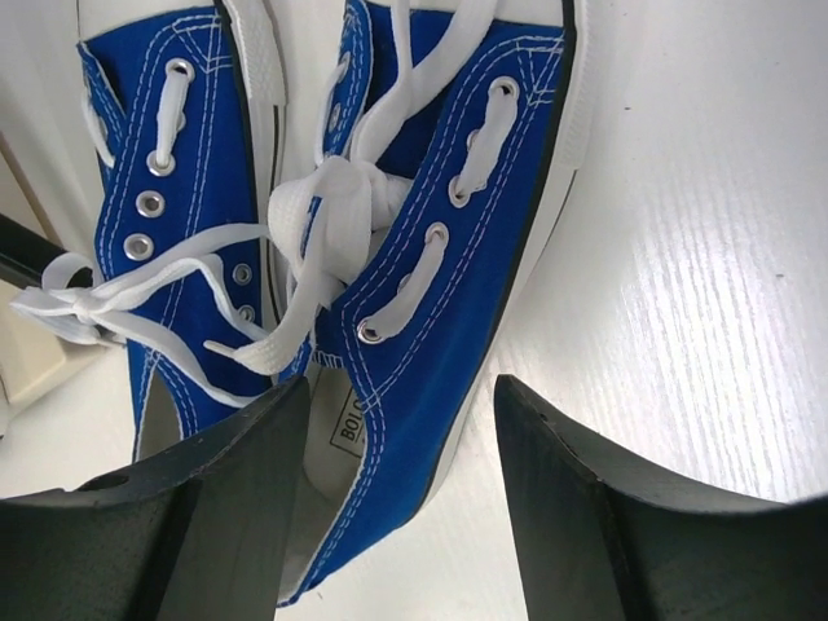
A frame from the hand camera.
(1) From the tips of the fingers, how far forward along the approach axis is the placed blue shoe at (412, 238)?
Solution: Around 2.9 centimeters
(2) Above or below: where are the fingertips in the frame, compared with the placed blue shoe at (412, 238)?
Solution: Below
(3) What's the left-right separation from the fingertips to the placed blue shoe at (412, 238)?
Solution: Right 0.3 centimeters
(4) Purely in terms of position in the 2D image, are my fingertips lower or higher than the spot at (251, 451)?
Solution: Higher
